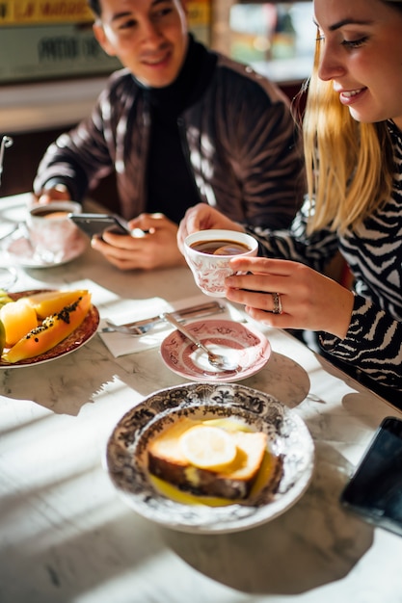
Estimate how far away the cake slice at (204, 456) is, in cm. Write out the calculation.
Edges: (147, 461), (276, 461)
Actual span ≈ 18.4 cm
Apparent span = 276 - 147 = 129 px
Focal length ≈ 580 px
Distance = focal length × actual span / apparent span = 580 × 18.4 / 129 = 82.7 cm
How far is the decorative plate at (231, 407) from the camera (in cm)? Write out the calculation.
Edges: (105, 455), (315, 455)
Actual span ≈ 31.0 cm
Apparent span = 315 - 105 = 210 px
Distance = focal length × actual span / apparent span = 580 × 31.0 / 210 = 85.6 cm
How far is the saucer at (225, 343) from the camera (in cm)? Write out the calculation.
Edges: (160, 350), (271, 350)
Actual span ≈ 22.7 cm
Apparent span = 271 - 160 = 111 px
Distance = focal length × actual span / apparent span = 580 × 22.7 / 111 = 118.6 cm
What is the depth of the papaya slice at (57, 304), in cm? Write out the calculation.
Edges: (32, 308), (88, 291)
Actual span ≈ 12.9 cm
Apparent span = √((88 - 32)² + (308 - 291)²) = 59 px
Distance = focal length × actual span / apparent span = 580 × 12.9 / 59 = 126.8 cm
